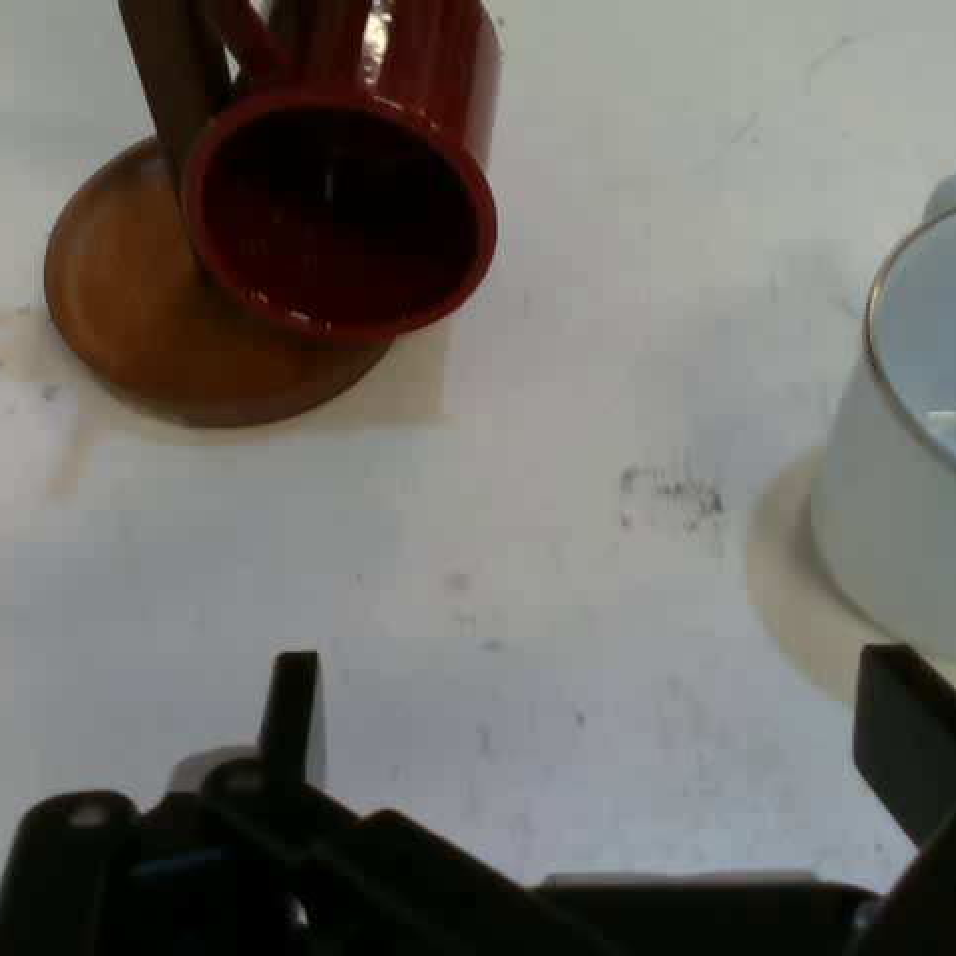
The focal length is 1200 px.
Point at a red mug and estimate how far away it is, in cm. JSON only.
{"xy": [339, 210], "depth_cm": 44.4}
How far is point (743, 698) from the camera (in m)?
0.375
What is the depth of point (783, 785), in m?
0.359
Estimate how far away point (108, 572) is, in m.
0.422
